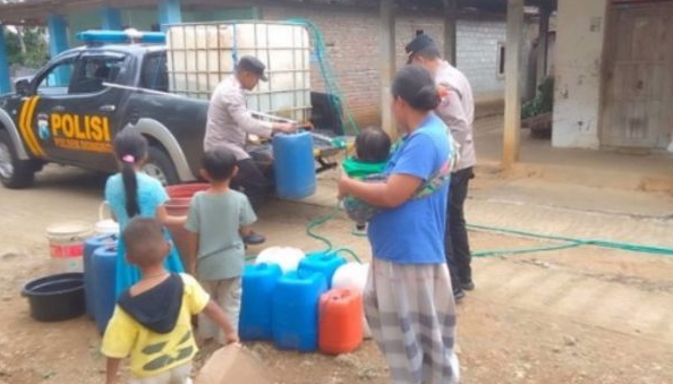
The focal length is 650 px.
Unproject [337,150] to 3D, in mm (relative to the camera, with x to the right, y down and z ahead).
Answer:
(7, -436, 6742)

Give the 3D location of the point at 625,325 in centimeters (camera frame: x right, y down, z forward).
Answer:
(186, 86, 409)

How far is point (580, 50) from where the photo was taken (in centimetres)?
997

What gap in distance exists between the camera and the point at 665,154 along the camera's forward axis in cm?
937

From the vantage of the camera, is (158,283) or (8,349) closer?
(158,283)

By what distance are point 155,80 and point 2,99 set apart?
2.85 meters

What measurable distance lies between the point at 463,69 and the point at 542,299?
49.0ft

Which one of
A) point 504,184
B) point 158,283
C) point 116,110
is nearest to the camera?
point 158,283

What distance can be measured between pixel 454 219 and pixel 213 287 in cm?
175

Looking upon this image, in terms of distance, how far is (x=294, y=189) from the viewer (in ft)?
18.9

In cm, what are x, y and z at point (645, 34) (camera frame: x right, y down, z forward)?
(450, -229, 938)

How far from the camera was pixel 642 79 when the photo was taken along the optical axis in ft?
31.2

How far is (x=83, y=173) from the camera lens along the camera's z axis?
32.3 feet

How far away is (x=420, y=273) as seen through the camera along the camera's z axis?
2903 mm

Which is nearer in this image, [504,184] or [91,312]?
[91,312]

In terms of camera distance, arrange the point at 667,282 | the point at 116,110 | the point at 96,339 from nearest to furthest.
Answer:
the point at 96,339 → the point at 667,282 → the point at 116,110

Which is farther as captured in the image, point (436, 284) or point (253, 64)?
point (253, 64)

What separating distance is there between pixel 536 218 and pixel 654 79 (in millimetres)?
4079

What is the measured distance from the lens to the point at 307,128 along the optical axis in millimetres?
6912

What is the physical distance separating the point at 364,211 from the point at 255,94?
387cm

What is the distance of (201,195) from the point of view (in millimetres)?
3549

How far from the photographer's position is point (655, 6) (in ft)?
30.1

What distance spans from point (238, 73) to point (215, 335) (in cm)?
222
